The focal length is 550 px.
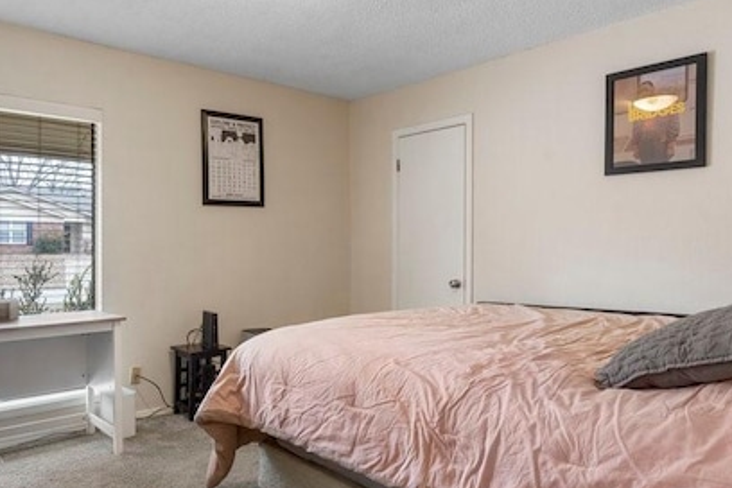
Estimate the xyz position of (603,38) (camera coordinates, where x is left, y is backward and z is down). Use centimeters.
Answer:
(-131, -334, -116)

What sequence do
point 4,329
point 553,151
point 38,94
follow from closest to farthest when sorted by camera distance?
point 4,329
point 38,94
point 553,151

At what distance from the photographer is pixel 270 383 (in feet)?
6.71

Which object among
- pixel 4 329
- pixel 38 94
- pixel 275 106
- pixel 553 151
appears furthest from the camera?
pixel 275 106

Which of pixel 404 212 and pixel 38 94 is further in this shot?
pixel 404 212

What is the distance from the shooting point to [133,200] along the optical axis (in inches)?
133

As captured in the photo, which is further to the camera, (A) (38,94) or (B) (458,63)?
(B) (458,63)

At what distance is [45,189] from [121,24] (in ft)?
3.54

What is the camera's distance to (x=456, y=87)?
158 inches

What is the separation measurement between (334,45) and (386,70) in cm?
62

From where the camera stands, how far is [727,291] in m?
2.97

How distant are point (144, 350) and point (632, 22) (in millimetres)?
3451

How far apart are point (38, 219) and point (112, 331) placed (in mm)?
861

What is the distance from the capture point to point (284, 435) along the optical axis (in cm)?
196

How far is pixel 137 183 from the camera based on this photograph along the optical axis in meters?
3.41

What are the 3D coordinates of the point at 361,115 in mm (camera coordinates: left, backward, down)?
(61, -4683, -1074)

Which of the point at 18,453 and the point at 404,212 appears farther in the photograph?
the point at 404,212

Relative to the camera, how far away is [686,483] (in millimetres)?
1182

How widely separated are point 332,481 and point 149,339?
6.53ft

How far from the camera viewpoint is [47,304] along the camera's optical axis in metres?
3.14

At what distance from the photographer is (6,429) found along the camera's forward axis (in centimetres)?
281

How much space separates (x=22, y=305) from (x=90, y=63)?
4.99 feet

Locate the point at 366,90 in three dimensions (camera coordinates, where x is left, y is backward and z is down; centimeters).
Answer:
(2, -444, -121)
